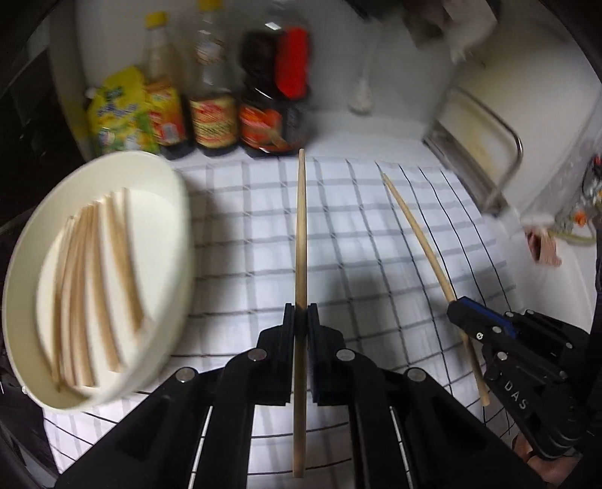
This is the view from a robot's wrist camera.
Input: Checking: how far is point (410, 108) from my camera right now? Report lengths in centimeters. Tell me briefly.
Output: The distance from the camera to point (410, 108) is 35.9 centimeters.
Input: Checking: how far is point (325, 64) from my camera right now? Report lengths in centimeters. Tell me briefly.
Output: The distance from the camera to point (325, 64) is 27.9 centimeters.
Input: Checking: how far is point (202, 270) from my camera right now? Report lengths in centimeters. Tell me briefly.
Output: The distance from the camera to point (202, 270) is 22.2 centimeters.
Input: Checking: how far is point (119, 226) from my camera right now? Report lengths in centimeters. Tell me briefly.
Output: The distance from the camera to point (119, 226) is 20.8 centimeters.
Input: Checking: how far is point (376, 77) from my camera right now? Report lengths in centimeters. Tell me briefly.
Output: The distance from the camera to point (376, 77) is 30.3 centimeters.
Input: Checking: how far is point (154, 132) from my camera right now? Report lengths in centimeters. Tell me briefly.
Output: The distance from the camera to point (154, 132) is 26.3 centimeters.
